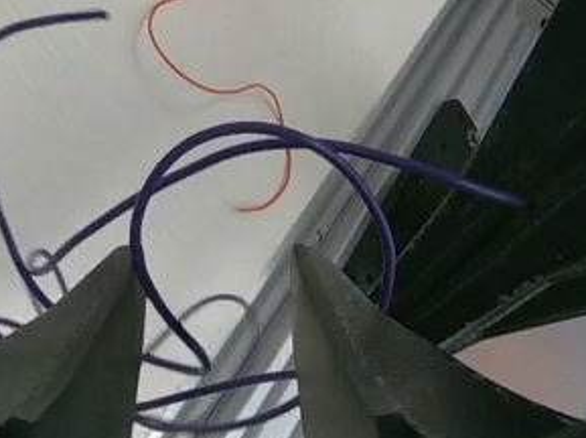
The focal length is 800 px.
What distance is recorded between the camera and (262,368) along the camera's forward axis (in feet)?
1.519

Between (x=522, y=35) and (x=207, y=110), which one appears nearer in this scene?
(x=207, y=110)

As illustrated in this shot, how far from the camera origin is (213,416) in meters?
0.437

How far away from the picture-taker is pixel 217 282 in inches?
17.59

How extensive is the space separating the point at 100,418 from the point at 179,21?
1.241 ft

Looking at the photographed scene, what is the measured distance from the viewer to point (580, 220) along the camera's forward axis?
130 mm

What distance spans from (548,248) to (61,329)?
0.255ft

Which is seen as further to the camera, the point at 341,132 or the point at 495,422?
the point at 341,132

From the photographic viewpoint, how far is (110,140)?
40.6 cm

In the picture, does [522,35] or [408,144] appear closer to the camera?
[408,144]

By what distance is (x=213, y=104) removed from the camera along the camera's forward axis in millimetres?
463

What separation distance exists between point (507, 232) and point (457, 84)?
54.1cm

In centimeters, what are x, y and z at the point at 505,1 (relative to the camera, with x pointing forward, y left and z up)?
(73.7, -18.9, 19.7)

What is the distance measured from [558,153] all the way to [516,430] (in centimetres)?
7.0

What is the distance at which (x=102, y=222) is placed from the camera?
0.394 metres

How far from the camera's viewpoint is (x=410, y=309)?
0.148 metres

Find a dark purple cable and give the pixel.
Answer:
[155, 177]

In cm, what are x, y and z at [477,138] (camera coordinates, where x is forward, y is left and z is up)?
(64.6, -14.1, 6.3)
